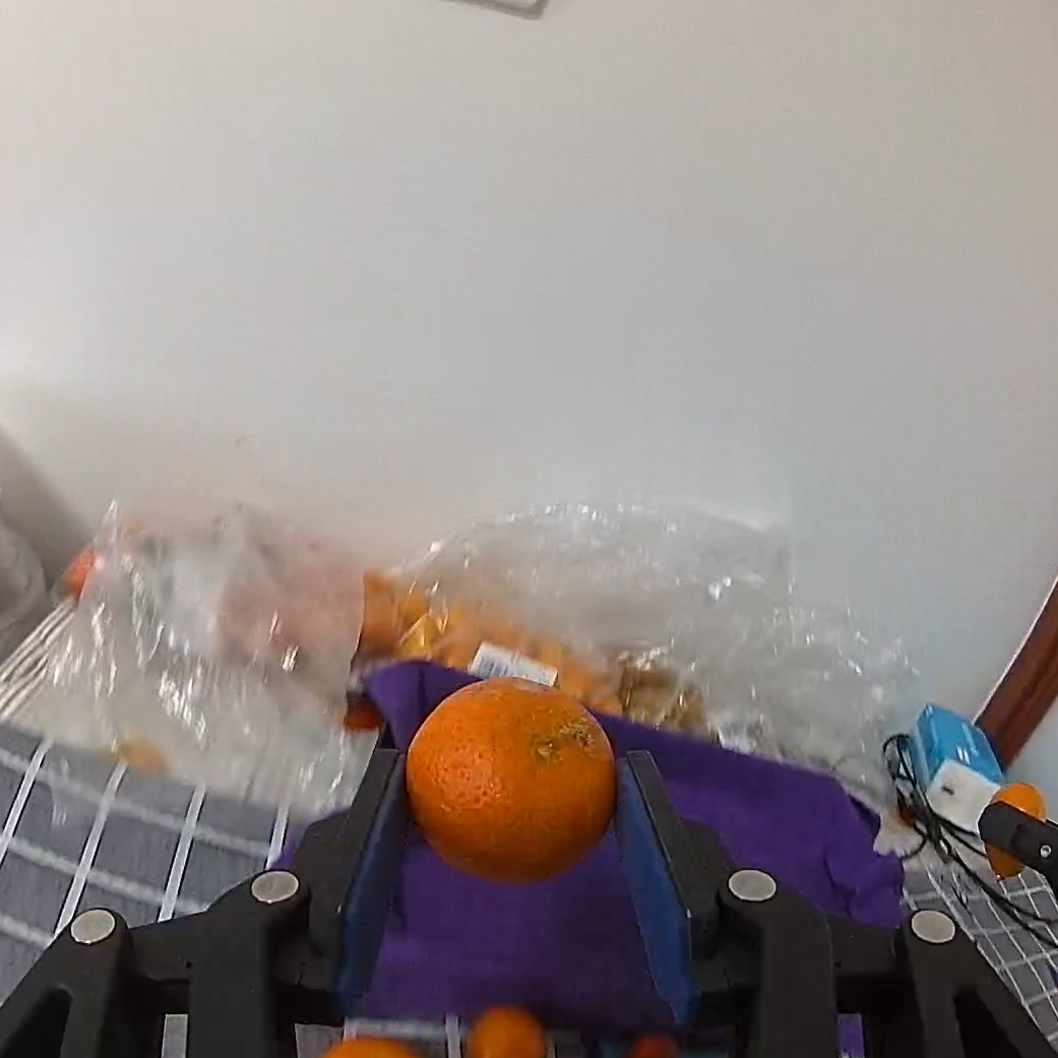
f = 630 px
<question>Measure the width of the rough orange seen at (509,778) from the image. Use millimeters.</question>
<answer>38</answer>
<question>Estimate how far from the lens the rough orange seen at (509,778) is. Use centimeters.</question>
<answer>10.2</answer>
